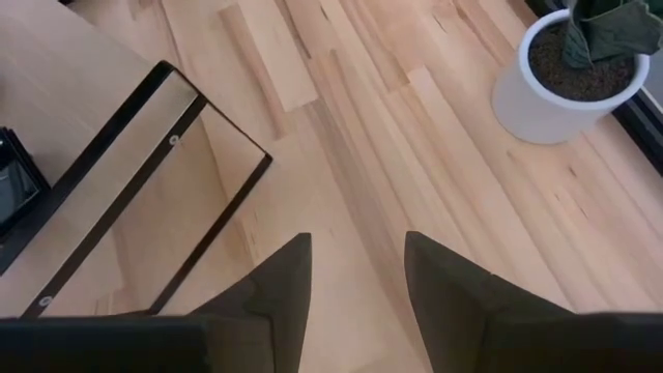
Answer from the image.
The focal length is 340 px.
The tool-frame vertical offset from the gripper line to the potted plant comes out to 50 mm up.
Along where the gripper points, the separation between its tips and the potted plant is 191 mm.
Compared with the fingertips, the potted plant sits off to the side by 190 mm right.
